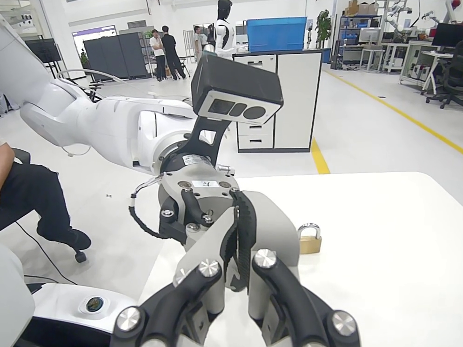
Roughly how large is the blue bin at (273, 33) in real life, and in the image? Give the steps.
Actual span ≈ 48.5 cm
Opposite edges: (247, 35), (304, 33)
Apparent span = √((304 − 247)² + (35 − 33)²) = 57 px
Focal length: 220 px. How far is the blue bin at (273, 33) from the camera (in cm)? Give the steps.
Distance = focal length × actual span / apparent span = 220 × 48.5 / 57 = 187.2 cm
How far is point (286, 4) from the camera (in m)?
5.253
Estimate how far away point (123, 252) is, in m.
1.421
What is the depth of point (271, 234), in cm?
9.5
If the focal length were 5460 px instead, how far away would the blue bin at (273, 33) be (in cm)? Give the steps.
Distance = focal length × actual span / apparent span = 5460 × 48.5 / 57 = 4645.8 cm
